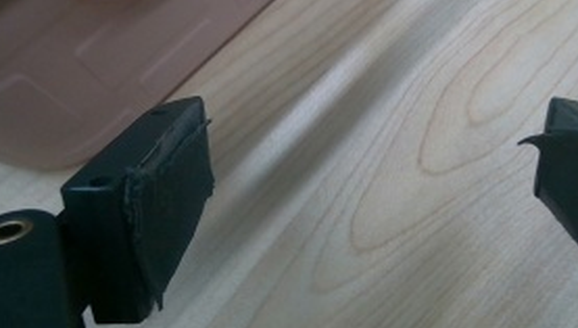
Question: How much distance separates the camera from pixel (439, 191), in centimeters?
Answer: 12.8 centimeters

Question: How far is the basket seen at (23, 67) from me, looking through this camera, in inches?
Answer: 3.9 inches

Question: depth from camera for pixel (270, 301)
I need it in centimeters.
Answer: 12.6 centimeters

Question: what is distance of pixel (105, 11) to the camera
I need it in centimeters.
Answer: 10.2 centimeters

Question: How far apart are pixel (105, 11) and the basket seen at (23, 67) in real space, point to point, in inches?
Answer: 0.8 inches

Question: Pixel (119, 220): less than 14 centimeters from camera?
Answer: yes

